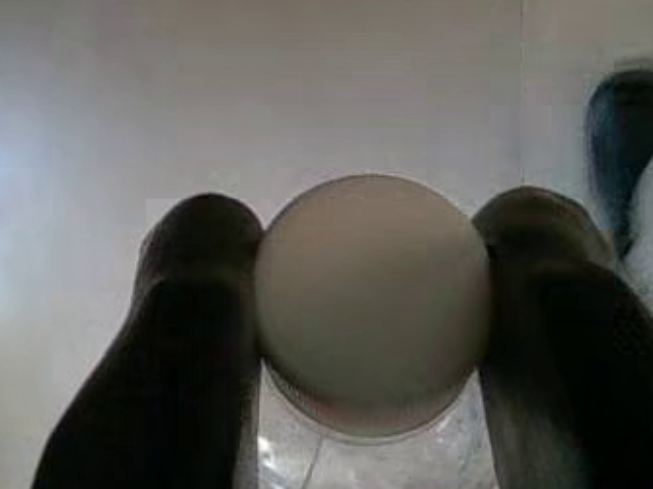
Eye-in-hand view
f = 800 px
Is it the case that pixel 449,22 is closer to the camera than the pale round cap near 373,289?
no

Is it the case that pixel 379,451 is closer to the camera than pixel 422,141?
yes

Is it the case that pixel 164,82 is closer to the camera than pixel 595,310?
no

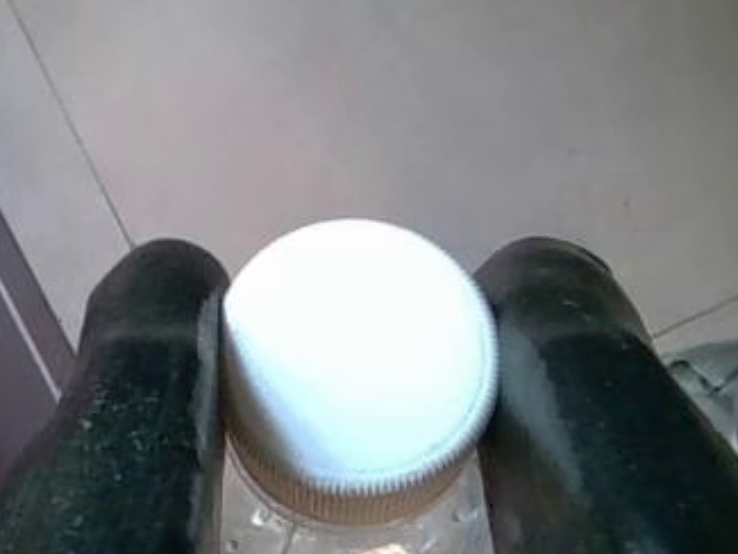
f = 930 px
Is it the case that pixel 187,364 is closer to the camera than pixel 17,343?
yes

Is it the case that the white cap near 362,350 is closer to the camera than pixel 698,126?
yes

Is it the case that pixel 96,98 is closer to the camera than pixel 437,455?
no

